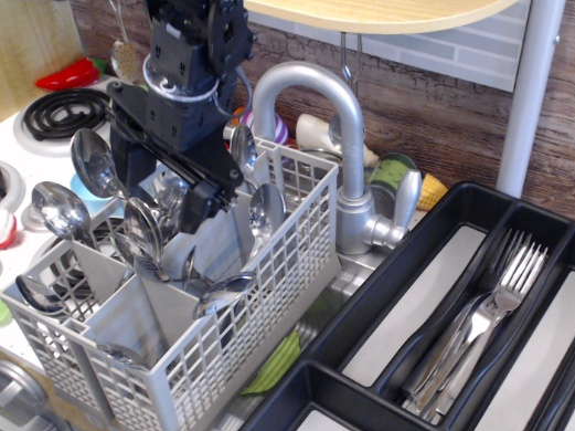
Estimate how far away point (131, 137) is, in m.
0.42
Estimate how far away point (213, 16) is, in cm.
31.8
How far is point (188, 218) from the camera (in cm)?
42.4
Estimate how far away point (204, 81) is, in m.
0.37
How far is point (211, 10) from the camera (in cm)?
31.5
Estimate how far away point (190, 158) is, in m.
0.39
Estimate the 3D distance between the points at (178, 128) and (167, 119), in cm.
0.8
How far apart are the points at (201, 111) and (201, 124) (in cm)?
1.2
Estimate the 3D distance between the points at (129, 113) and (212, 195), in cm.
6.9
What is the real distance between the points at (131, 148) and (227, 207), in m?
0.07
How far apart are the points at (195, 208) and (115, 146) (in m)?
0.07
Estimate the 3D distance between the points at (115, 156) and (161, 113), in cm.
6.7
